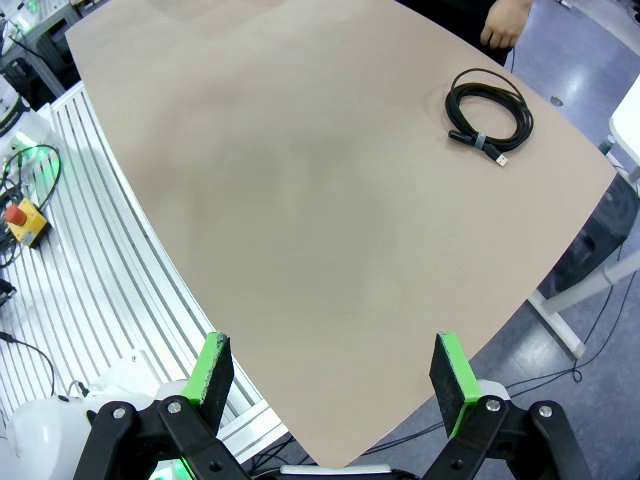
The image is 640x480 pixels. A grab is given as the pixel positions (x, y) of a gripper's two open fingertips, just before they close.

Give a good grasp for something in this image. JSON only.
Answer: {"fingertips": [[507, 127], [525, 153]]}

